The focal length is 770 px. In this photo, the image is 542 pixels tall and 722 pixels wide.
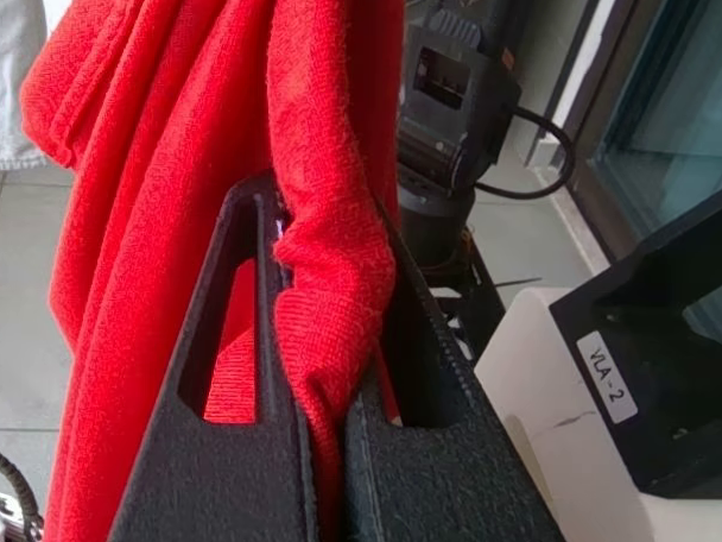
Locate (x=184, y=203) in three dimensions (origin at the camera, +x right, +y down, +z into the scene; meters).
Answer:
(-0.030, -0.011, 0.126)

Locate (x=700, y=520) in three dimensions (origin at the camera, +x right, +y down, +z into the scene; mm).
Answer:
(117, 87, 300)

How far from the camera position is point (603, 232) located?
1.71 metres

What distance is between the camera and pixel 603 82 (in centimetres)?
174.1

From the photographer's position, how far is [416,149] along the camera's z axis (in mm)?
611

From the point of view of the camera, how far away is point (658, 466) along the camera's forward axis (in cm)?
30.0

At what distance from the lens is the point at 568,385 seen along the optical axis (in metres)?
0.34

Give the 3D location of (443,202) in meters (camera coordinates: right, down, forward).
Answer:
(0.063, -0.056, 0.643)

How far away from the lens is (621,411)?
31.7 cm

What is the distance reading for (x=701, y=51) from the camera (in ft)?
5.53

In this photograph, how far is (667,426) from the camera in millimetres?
304

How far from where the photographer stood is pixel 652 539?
0.30 meters
